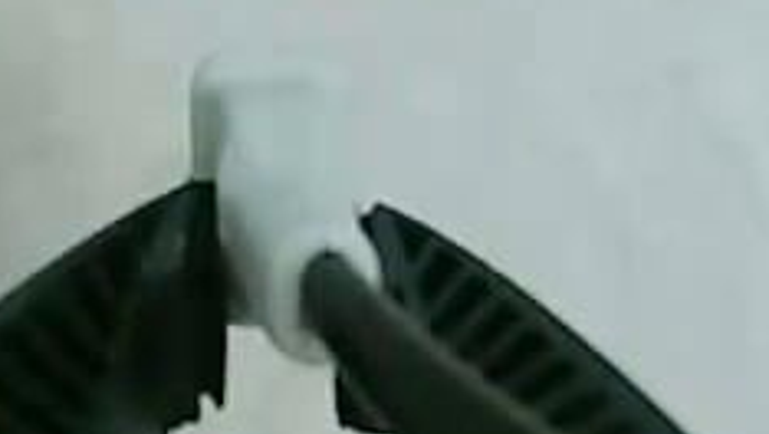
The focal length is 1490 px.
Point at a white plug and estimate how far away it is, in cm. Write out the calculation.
Position in the image: (264, 136)
Edge pixels: (219, 220), (355, 195)
Size in the image = sqrt((355 - 219)**2 + (220 - 195)**2) = 138 px
True size ~ 1.2 cm
Depth = focal length * true size / size in the image = 1490 * 1.2 / 138 = 13.0 cm
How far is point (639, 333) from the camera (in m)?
0.206
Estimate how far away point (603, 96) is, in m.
0.212
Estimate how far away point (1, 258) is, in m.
0.220
